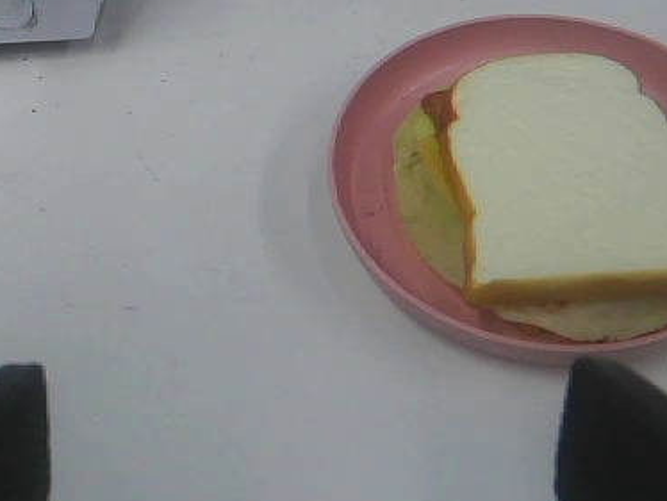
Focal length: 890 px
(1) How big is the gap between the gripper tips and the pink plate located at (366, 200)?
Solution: ~320 mm
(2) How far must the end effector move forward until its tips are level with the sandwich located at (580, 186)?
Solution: ~261 mm
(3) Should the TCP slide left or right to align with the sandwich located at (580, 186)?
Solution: right
